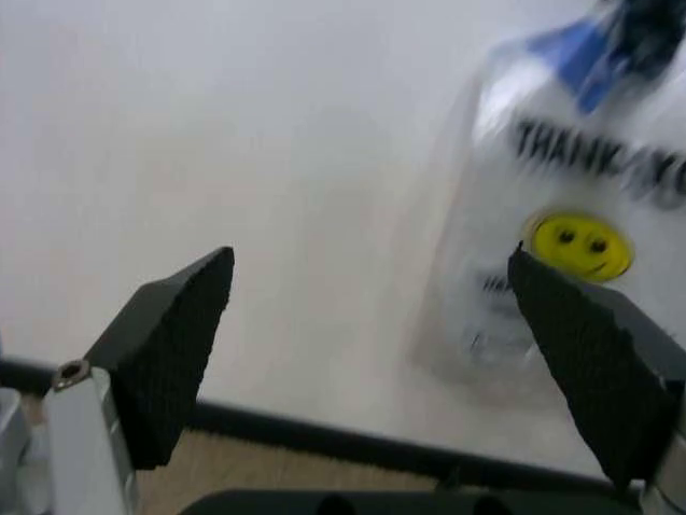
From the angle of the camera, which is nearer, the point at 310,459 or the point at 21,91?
the point at 21,91

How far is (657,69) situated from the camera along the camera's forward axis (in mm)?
372

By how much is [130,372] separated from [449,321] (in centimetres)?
42.9

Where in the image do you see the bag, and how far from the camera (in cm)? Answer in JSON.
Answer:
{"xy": [569, 236], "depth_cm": 43.5}

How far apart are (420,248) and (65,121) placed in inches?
18.45

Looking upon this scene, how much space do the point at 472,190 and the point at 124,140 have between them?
0.428 metres

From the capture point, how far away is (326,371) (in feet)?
1.795

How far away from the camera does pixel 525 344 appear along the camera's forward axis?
0.480 meters

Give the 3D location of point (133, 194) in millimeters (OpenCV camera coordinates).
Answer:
(-276, -62, 457)

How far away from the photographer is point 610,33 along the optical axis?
37.3cm

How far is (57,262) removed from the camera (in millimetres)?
490

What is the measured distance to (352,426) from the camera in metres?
0.585

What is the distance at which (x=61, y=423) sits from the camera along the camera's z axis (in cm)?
6.4

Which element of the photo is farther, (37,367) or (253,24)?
(37,367)

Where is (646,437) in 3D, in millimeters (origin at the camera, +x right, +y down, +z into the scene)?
(64, 29, 74)

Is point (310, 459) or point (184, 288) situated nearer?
point (184, 288)

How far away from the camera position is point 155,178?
449 mm

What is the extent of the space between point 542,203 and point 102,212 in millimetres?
568
